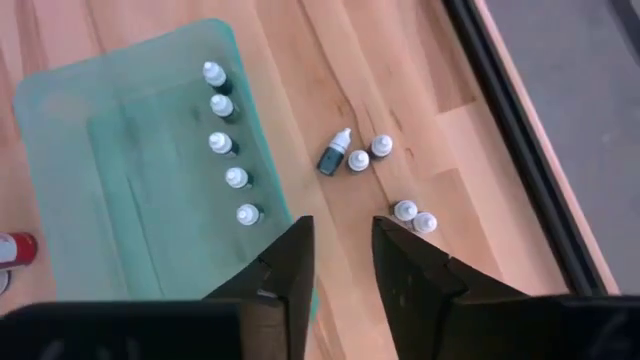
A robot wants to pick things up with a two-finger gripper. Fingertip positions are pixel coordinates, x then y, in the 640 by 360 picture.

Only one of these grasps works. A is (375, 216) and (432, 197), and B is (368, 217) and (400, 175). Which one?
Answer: A

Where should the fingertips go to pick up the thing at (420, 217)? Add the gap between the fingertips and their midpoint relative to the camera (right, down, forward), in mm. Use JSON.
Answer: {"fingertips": [[397, 232], [420, 199]], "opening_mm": 37, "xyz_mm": [83, 35, 297]}

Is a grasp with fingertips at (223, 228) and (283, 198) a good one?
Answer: Yes

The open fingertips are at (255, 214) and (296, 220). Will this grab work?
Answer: No

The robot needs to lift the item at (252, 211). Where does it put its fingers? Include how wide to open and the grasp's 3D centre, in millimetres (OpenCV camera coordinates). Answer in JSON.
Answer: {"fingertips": [[252, 236], [254, 194]], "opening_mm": 38, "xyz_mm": [-59, 35, 299]}

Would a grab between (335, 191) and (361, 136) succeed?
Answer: No

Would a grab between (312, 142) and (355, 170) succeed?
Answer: No

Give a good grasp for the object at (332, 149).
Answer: [[315, 188], [354, 118]]

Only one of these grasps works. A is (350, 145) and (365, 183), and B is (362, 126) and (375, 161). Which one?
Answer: A

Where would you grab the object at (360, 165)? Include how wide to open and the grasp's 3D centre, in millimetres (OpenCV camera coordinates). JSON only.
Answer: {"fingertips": [[337, 164], [374, 165]], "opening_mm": 34, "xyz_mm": [36, -12, 306]}

